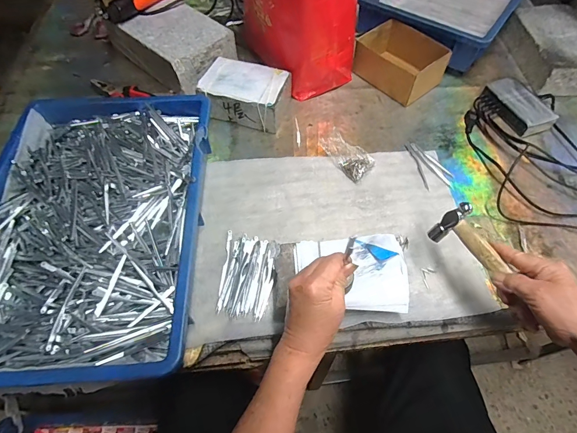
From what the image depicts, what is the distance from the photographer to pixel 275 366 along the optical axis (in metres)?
0.325

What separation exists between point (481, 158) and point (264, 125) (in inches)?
15.04

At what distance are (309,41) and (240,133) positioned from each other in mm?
193

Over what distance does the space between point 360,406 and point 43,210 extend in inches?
32.26

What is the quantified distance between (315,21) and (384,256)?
391 mm

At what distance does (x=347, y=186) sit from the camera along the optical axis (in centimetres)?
55.5

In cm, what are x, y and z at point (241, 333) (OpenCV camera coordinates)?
(-5.8, 14.7, 42.5)

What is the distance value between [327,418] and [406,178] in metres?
0.632

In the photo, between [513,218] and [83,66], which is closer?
[513,218]

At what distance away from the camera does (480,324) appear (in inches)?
16.67

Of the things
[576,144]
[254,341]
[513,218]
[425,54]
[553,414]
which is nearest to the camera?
[254,341]

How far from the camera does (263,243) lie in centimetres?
49.3

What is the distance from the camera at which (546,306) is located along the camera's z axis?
1.020ft

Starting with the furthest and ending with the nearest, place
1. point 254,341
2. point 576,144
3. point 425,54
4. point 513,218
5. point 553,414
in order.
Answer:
point 553,414
point 425,54
point 576,144
point 513,218
point 254,341

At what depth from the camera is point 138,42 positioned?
64.1cm

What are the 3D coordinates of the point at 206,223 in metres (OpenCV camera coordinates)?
(-0.122, 0.011, 0.517)

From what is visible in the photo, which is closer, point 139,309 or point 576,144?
point 139,309

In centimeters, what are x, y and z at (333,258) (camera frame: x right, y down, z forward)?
(4.7, 4.4, 34.8)

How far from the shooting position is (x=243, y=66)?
0.620 m

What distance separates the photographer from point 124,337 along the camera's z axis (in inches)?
15.96

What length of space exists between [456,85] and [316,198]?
1.332ft

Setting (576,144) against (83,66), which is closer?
(576,144)

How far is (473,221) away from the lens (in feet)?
1.678
